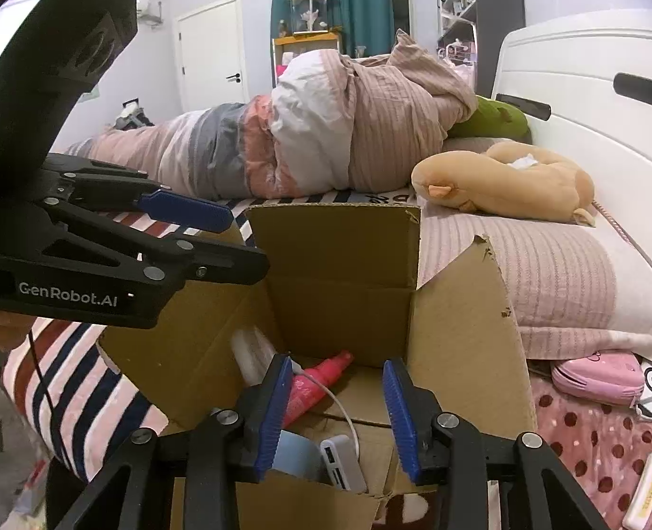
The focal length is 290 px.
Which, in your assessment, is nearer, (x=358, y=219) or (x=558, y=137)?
(x=358, y=219)

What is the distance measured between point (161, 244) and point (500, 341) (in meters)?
0.15

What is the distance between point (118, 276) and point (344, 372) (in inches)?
9.99

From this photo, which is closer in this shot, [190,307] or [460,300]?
[460,300]

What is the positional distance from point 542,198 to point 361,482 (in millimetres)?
434

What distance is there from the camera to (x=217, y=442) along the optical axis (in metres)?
0.06

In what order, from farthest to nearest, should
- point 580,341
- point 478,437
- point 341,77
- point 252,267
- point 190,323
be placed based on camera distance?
point 341,77, point 580,341, point 190,323, point 252,267, point 478,437

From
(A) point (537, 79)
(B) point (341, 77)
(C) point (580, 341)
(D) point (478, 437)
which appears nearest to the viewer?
(D) point (478, 437)

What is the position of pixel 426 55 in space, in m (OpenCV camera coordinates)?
(0.223, -0.487, 0.514)

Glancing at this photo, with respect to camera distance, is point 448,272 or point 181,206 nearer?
point 181,206

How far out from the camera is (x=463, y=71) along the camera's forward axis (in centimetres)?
113.0

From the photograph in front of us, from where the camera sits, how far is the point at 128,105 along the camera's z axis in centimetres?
197.8

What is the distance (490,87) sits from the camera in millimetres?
1052

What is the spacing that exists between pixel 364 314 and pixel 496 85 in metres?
1.39

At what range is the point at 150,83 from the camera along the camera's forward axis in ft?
7.70

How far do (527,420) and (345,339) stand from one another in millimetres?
205

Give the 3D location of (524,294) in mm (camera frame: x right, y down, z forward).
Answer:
(203, 26, 248)

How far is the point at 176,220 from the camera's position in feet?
0.51

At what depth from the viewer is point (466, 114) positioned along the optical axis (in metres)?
0.56

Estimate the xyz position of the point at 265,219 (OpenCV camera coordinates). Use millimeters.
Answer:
(-47, -36, 221)

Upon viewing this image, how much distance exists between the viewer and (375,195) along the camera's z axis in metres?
0.68

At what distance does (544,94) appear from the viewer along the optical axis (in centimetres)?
59.3

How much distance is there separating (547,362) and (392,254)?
0.748ft
